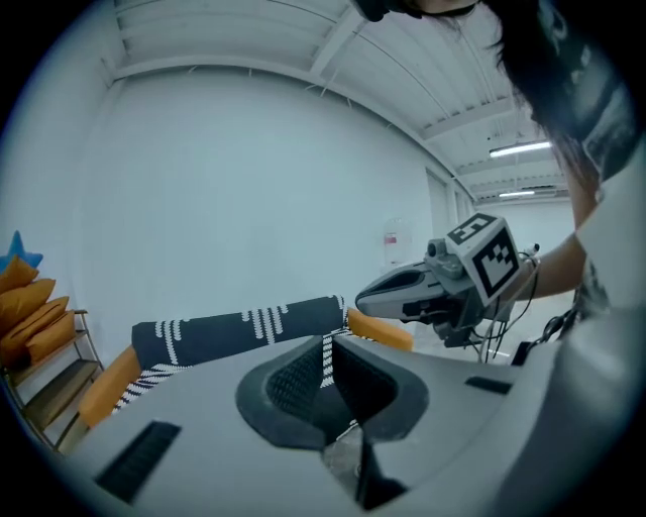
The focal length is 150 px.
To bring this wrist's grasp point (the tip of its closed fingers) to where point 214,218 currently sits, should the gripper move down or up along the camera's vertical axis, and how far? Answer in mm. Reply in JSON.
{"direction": "up", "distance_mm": 329}

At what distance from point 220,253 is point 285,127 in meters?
1.156

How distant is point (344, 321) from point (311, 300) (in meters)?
0.348

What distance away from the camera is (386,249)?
160.4 centimetres

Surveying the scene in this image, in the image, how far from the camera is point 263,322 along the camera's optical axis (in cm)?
95.8

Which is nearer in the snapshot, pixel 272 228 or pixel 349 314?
pixel 272 228

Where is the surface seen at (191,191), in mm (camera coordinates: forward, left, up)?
(766, 866, 456)

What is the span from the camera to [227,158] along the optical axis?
2.828 ft

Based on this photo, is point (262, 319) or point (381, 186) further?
point (381, 186)

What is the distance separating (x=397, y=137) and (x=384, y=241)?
5.536 ft

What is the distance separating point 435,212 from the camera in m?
2.518

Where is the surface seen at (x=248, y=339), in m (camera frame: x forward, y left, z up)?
(0.882, 0.489, -0.524)

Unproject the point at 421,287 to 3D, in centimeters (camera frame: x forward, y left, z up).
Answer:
(15.4, -11.2, -3.1)

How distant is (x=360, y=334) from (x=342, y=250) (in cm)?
72.0

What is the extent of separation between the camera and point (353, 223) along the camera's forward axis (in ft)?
4.585

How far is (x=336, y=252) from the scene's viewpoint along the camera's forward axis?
131.7cm

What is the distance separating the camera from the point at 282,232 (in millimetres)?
1088

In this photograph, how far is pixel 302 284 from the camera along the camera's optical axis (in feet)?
3.844

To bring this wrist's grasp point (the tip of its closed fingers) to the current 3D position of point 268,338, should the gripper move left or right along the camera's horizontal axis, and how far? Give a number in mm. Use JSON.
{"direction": "left", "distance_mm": 376}

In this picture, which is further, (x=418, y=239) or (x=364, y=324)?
(x=418, y=239)

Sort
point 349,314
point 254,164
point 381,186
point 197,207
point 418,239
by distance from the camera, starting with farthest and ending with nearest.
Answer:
point 418,239
point 381,186
point 349,314
point 254,164
point 197,207

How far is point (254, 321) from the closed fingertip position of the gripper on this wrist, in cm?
101.2

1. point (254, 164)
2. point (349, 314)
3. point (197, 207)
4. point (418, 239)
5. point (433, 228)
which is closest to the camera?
point (197, 207)

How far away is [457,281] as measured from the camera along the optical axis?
5.03 inches

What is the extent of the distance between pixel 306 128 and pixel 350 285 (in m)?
1.517

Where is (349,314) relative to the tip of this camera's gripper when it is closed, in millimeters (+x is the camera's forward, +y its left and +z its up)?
(1127, -217, -405)

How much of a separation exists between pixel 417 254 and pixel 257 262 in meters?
2.020
